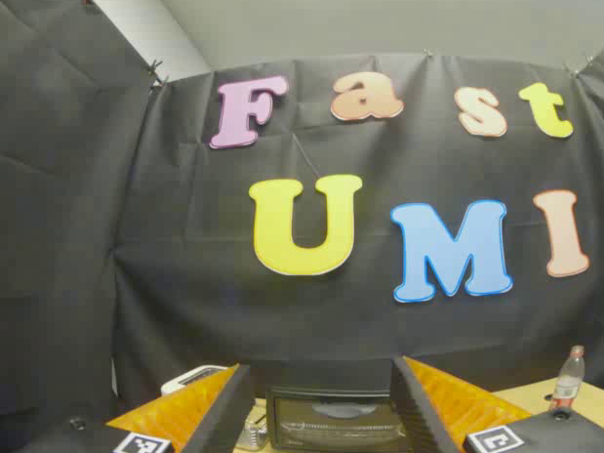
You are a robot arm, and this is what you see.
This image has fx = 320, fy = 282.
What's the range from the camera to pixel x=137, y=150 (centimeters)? 112.1 centimeters
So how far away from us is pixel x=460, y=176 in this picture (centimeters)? 87.6 centimeters
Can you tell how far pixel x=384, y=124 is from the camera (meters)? 0.979 meters
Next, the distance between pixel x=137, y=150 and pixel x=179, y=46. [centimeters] 183.2 centimeters
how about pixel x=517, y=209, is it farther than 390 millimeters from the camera yes
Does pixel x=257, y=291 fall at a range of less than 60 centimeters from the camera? no
